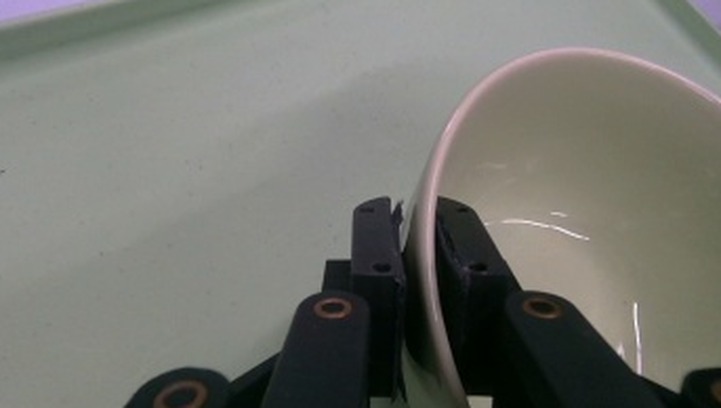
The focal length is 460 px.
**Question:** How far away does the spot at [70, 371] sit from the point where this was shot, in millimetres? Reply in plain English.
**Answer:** I'd say 106 mm.

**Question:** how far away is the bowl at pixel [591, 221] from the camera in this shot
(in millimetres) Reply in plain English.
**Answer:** Depth: 149 mm.

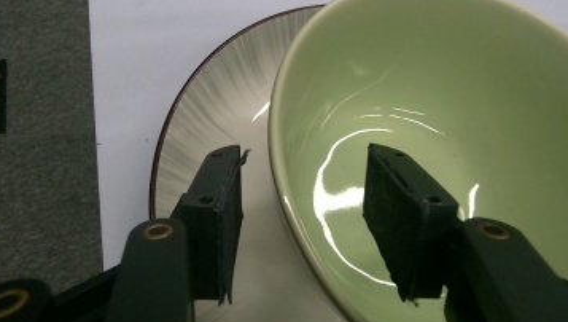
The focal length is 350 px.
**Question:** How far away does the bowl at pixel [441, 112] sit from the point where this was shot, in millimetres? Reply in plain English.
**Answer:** I'd say 153 mm.

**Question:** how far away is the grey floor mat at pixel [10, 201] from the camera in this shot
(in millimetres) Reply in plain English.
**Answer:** Depth: 722 mm.

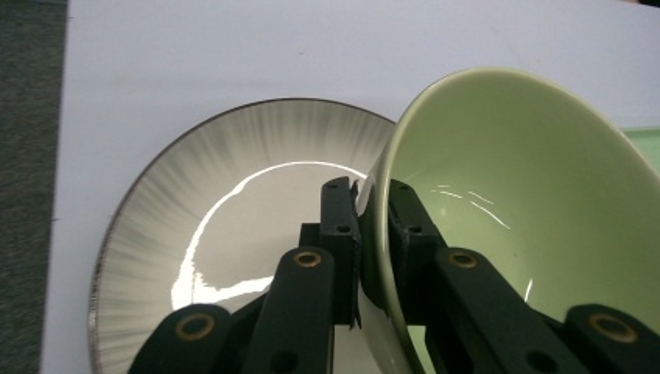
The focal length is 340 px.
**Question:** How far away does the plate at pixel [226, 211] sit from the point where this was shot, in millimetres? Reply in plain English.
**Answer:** I'd say 165 mm.

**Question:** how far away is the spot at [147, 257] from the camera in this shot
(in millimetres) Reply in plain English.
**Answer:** Depth: 135 mm.

